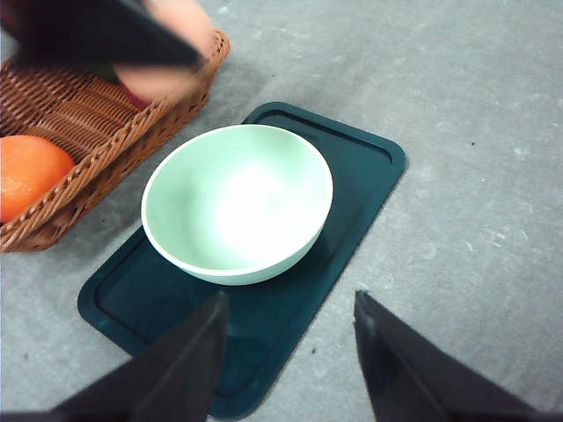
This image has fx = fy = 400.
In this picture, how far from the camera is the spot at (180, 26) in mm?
From the viewpoint of this photo, the spot at (180, 26) is 177 millimeters away.
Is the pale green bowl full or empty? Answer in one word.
Empty
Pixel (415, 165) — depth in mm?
The estimated depth of pixel (415, 165) from the camera is 360 millimeters.
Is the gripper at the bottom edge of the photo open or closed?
The gripper is open, with a gap between its fingers.
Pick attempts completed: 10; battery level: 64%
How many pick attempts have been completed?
10 pick attempts
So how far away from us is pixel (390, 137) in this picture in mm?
The depth of pixel (390, 137) is 383 millimeters.
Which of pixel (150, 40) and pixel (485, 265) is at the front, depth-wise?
From the camera's viewpoint, the closer of pixel (150, 40) and pixel (485, 265) is pixel (150, 40).
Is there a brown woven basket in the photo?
Yes, there is a brown woven basket on the left.
